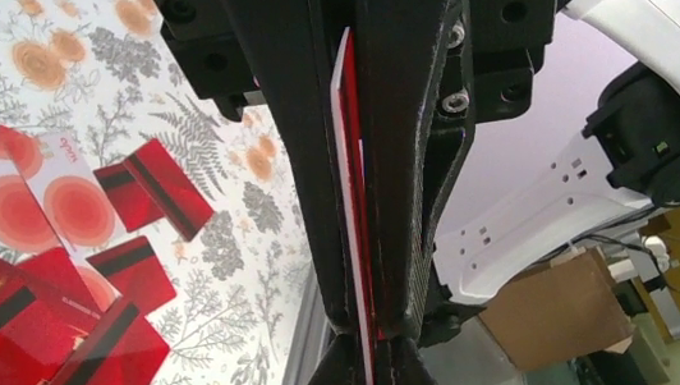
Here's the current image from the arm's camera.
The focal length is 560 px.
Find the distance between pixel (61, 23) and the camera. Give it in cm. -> 45.5
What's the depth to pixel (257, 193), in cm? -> 59.1
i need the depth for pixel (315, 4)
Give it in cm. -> 11.0
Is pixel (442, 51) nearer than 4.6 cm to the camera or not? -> No.
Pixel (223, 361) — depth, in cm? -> 44.4
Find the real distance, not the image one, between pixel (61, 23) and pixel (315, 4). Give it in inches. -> 16.6
